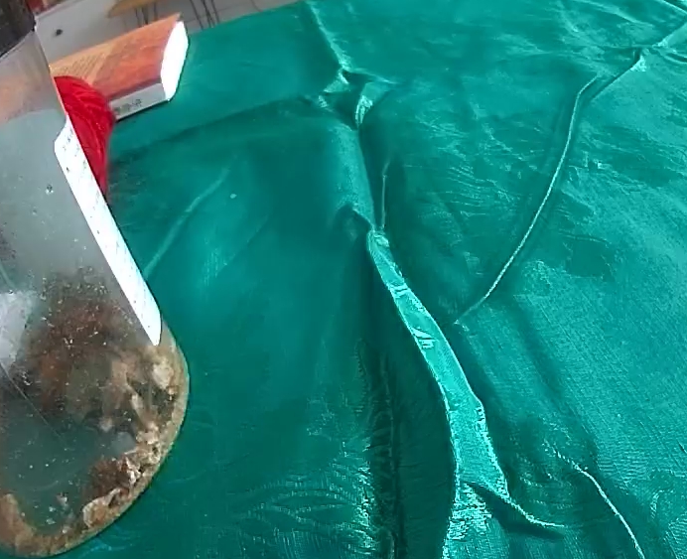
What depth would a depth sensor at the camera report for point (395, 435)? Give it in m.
approximately 0.129 m
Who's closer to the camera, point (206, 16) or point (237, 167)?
point (237, 167)
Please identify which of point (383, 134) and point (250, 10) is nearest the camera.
point (383, 134)
